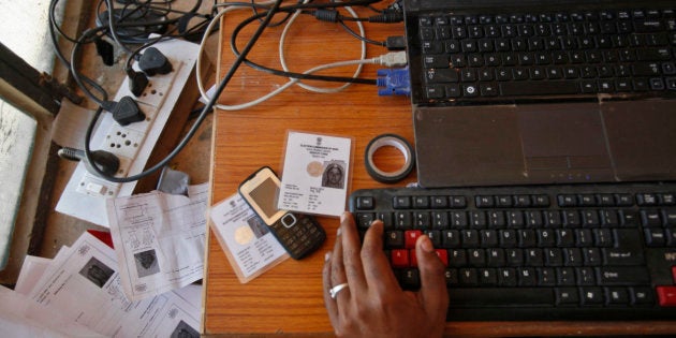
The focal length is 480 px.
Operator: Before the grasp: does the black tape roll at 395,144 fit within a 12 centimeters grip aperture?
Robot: Yes
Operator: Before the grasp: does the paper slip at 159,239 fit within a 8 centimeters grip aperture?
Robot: No
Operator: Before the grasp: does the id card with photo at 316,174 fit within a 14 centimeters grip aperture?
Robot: Yes
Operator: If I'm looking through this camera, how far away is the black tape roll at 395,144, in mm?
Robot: 511
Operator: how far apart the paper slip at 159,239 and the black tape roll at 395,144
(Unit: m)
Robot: 0.322
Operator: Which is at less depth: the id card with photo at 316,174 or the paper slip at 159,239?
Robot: id card with photo
